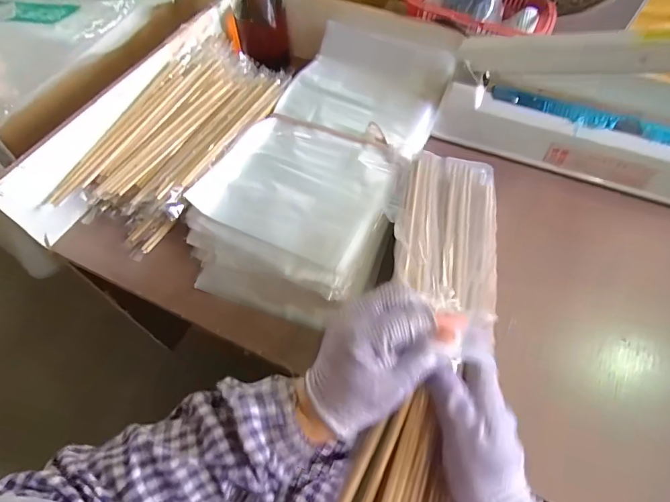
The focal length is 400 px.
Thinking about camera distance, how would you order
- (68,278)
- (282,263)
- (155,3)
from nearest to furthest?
1. (282,263)
2. (155,3)
3. (68,278)

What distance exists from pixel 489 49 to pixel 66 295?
63.94 inches

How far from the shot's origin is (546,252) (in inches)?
21.14

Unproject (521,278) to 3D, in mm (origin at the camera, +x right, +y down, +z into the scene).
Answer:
(248, 36, 527)

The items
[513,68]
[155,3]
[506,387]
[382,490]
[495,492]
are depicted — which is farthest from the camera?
[155,3]

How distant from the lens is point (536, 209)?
21.62 inches

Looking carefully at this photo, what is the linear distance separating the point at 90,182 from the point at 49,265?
0.454ft

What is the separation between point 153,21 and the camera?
0.622m

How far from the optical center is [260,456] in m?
0.260

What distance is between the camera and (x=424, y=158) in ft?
1.638

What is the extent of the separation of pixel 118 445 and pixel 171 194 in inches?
10.93

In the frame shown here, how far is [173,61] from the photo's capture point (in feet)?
1.884

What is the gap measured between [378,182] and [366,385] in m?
0.288

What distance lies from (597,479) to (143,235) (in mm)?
594

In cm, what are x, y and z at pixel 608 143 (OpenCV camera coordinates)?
(34.4, -13.5, 50.0)

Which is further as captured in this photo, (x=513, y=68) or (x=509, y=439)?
(x=513, y=68)

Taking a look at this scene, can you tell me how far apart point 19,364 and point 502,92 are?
5.715 feet

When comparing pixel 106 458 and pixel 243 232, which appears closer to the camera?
pixel 106 458

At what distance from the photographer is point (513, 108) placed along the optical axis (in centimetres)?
53.0

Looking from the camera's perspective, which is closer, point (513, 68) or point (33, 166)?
point (33, 166)

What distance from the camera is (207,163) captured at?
1.639ft

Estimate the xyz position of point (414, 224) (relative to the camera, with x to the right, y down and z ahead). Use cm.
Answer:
(8.8, -2.9, 43.8)

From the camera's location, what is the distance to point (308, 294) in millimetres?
433
